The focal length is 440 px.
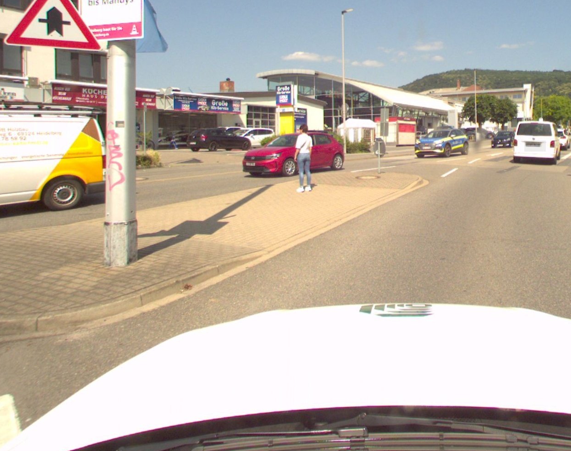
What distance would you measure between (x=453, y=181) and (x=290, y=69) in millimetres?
51944

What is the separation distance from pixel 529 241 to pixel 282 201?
17.9 ft

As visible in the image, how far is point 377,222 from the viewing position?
7.60 meters

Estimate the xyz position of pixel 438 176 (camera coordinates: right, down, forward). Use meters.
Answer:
(4.96, -1.47, 13.71)

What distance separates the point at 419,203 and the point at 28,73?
26733 mm

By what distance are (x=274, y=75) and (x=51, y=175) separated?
56.6 metres

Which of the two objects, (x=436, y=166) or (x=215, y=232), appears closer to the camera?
(x=215, y=232)

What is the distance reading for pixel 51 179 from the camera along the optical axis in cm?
1006

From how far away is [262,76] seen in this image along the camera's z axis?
208 ft

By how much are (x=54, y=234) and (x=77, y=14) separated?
3605 mm

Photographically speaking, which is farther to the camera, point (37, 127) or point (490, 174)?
point (490, 174)

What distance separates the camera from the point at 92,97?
92.0 ft

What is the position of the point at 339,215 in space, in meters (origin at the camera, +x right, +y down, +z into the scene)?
(1.04, -0.16, 8.24)

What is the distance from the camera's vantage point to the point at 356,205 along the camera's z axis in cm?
908

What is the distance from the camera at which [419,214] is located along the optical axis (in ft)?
26.1

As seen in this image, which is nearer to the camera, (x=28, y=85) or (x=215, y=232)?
(x=215, y=232)

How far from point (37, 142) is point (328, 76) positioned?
51.5 meters

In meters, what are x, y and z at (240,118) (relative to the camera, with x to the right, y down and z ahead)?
(-3.68, -9.17, 39.59)

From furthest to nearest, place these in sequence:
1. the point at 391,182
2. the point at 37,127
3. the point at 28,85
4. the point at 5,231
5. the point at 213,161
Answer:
1. the point at 28,85
2. the point at 213,161
3. the point at 391,182
4. the point at 37,127
5. the point at 5,231

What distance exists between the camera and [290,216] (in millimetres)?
8397

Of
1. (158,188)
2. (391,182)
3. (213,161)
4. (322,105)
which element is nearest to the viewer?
(391,182)

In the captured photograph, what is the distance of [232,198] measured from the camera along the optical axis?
1067cm

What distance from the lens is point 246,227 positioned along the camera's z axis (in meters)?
7.74
